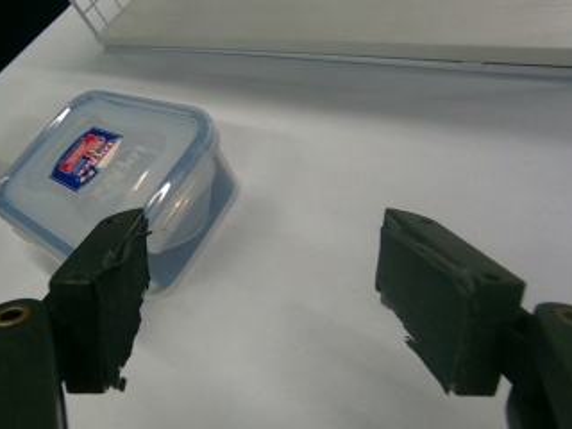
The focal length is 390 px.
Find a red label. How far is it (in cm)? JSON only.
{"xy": [84, 156], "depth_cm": 20.2}
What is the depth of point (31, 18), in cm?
60.0
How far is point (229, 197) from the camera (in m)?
0.218
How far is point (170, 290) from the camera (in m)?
0.200
